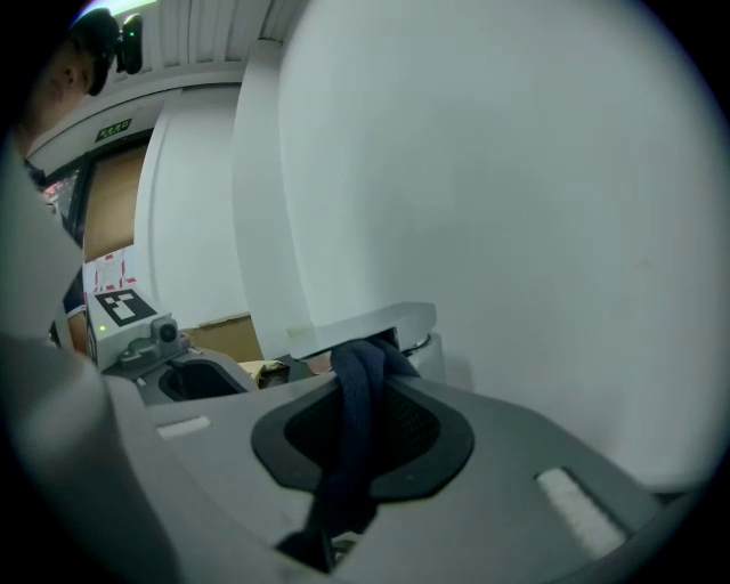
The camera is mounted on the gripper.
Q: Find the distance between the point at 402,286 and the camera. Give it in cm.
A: 20.3
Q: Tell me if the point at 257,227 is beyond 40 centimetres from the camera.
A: yes
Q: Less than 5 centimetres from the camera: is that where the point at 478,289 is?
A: no
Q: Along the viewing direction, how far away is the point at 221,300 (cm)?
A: 68.6
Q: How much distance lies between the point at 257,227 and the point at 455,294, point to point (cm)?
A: 63.5
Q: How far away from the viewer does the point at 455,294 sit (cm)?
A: 14.8
